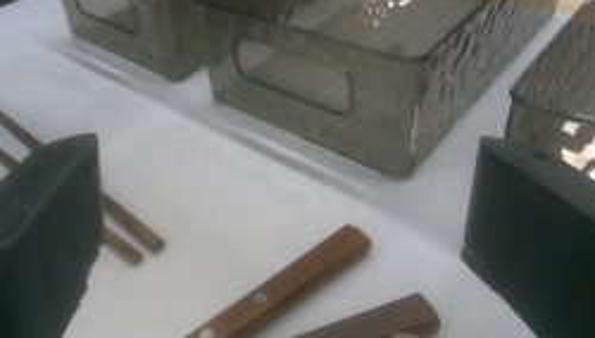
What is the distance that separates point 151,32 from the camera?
36.0cm

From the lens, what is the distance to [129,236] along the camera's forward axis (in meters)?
0.268

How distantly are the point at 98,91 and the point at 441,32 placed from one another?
27.3cm

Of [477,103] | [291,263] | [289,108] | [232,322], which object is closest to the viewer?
[232,322]

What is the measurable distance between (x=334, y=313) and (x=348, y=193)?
7.5 cm

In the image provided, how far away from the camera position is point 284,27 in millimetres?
275

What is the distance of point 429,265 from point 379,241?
0.025 m

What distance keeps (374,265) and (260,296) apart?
5.9 centimetres

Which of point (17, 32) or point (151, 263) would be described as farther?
point (17, 32)

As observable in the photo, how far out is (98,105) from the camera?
0.362 metres

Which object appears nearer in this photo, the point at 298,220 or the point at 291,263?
the point at 291,263

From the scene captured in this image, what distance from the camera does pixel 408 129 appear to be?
0.889 feet

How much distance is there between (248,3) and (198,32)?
0.045 m

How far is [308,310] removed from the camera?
0.234 m

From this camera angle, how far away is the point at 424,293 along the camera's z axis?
0.788ft

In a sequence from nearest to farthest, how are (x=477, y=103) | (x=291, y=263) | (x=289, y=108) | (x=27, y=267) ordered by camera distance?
(x=27, y=267) → (x=291, y=263) → (x=289, y=108) → (x=477, y=103)

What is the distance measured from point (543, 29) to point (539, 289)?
0.390 meters

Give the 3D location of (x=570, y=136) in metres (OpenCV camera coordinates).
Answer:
(0.103, -0.013, 0.210)

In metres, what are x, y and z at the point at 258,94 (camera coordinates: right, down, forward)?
(-0.025, -0.047, 0.323)

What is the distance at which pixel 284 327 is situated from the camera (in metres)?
0.228

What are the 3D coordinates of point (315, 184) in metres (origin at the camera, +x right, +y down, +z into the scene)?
(0.009, 0.008, 0.294)

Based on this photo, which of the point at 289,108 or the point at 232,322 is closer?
the point at 232,322

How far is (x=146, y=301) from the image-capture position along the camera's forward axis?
23.8cm
